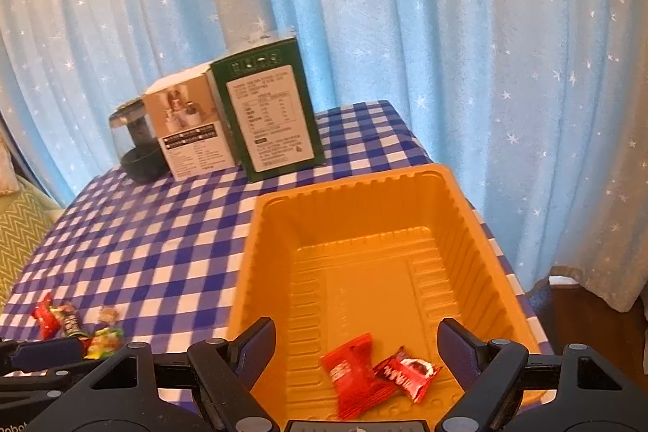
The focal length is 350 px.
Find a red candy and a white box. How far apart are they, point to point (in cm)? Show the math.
Red candy: at (407, 374), depth ≈ 25.5 cm
White box: at (193, 136), depth ≈ 55.7 cm
Gap in the image plane ≈ 43.6 cm
Depth gap = 55.7 − 25.5 = 30.2 cm
Distance = √(gap in the image plane² + depth gap²) = √(43.6² + 30.2²) = 53.0 cm
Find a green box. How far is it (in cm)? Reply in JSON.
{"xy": [273, 126], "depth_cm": 48.8}
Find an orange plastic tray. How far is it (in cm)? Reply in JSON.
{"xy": [263, 253], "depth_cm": 33.3}
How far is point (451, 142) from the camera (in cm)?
83.8
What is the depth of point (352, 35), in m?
0.651
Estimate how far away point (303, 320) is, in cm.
32.9
